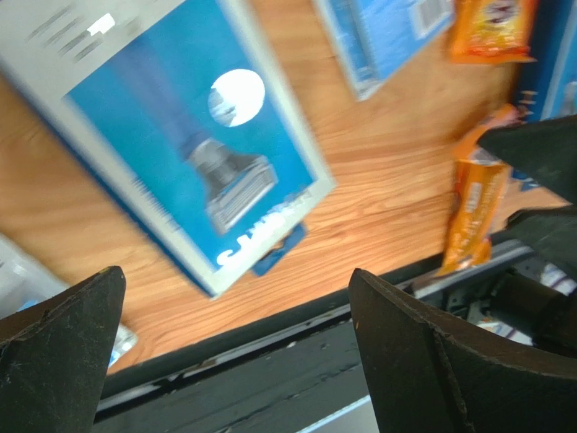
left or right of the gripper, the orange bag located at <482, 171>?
right
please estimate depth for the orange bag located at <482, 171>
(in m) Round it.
0.36 m
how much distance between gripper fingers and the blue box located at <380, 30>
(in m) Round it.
0.21 m
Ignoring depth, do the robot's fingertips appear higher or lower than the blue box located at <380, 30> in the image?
lower
